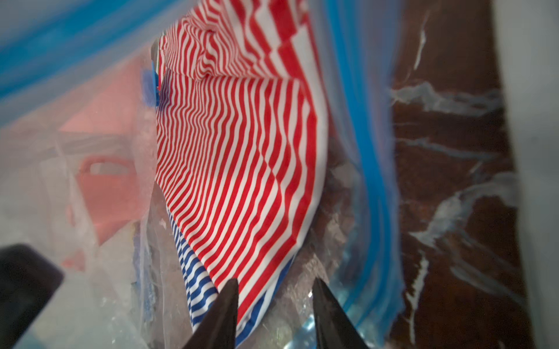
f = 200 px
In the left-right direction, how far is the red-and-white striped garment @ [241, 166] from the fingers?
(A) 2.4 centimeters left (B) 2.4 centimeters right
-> A
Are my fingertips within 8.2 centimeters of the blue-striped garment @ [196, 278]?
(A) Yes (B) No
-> B
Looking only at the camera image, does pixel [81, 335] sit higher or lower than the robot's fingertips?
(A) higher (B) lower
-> B
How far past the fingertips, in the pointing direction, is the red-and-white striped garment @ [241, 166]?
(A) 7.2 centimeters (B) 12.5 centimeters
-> A
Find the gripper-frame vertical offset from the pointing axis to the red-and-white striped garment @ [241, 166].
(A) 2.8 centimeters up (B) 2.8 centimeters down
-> A
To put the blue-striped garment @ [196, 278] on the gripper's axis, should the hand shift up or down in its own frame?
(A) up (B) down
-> B
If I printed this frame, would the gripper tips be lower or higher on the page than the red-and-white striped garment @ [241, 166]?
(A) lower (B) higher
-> A
